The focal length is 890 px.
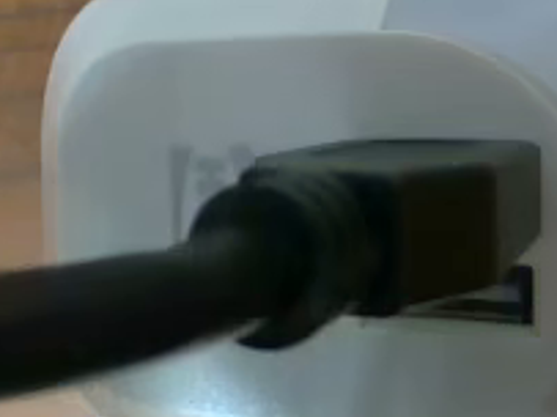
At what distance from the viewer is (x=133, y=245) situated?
0.091 metres

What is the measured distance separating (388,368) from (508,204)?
0.026 metres

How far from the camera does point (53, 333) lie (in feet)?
0.109

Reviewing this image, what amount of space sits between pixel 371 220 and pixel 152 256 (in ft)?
0.047

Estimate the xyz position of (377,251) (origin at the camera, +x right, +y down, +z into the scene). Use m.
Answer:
(0.005, 0.002, 0.048)

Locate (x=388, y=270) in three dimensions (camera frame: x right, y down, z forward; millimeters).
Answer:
(6, 3, 48)

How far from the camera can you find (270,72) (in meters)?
0.081

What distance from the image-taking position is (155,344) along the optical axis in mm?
37

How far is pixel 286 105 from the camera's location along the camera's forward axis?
8.1cm

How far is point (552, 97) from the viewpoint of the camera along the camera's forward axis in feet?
0.242

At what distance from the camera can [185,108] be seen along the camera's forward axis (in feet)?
0.280

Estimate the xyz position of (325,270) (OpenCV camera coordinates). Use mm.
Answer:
(2, 3, 43)

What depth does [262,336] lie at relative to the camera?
0.043 m

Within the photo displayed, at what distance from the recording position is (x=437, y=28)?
7.7cm
